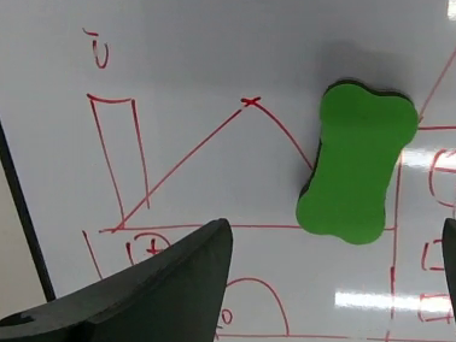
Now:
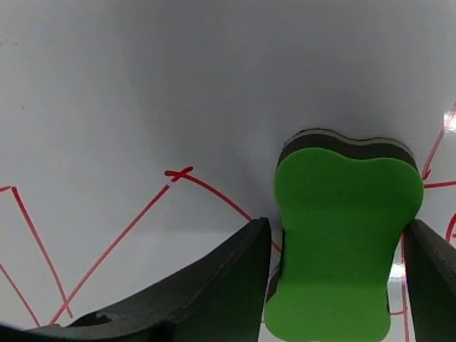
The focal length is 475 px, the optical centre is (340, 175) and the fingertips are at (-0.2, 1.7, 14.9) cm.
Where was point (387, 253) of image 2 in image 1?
[388, 169]
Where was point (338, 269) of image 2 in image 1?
[352, 175]
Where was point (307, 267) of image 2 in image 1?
[332, 173]
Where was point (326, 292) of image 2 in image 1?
[341, 191]
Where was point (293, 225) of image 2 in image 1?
[328, 138]
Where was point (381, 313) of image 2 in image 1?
[378, 216]
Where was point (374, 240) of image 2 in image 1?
[381, 157]
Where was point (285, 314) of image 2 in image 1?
[311, 211]
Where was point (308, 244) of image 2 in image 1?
[336, 153]
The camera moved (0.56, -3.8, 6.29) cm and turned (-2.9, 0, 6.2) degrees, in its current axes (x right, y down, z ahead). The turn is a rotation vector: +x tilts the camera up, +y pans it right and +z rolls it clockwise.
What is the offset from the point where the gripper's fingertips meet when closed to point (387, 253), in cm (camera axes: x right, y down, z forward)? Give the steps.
Match in image 1: (388, 169)
Lens distortion: small
Corrected for the turn = (388, 169) rotated by (2.9, 0, -6.2) degrees = (386, 140)
Disparity in y = 140 - 253 = -113 px
Pixels from centre = 140 - 175 = -35 px
Depth = (focal length * move down - pixels from centre * move ahead) / disparity = (475 * (-3.8) - (-35) * 6.29) / (-113) = (-1805 - (-220.15)) / (-113) = -1584.85 / (-113) = 14.0 cm
Right of the camera = (x - centre x) * depth / focal length = (387 - 340) * 14.0 / 475 = 1.4 cm
Down from the camera = (y - centre y) * depth / focal length = (253 - 175) * 14.0 / 475 = 2.3 cm
Offset = (right, down, depth) - fingertips = (1.4, 2.3, 14.0) - (-0.2, 1.7, 14.9) = (1.6, 0.6, -0.9) cm
Between the fingers? yes
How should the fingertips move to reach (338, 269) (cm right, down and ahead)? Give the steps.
Match in image 1: (352, 175)
Lens distortion: small
Corrected for the turn = (352, 175) rotated by (2.9, 0, -6.2) degrees = (351, 150)
Disparity in y = 150 - 269 = -119 px
Pixels from centre = 150 - 175 = -25 px
Depth = (focal length * move down - pixels from centre * move ahead) / disparity = (475 * (-3.8) - (-25) * 6.29) / (-119) = (-1805 - (-157.25)) / (-119) = -1647.75 / (-119) = 13.8 cm
Right of the camera = (x - centre x) * depth / focal length = (338 - 340) * 13.8 / 475 = -0.1 cm
Down from the camera = (y - centre y) * depth / focal length = (269 - 175) * 13.8 / 475 = 2.7 cm
Offset = (right, down, depth) - fingertips = (-0.1, 2.7, 13.8) - (-0.2, 1.7, 14.9) = (0.1, 1.0, -1.1) cm
Between the fingers? yes
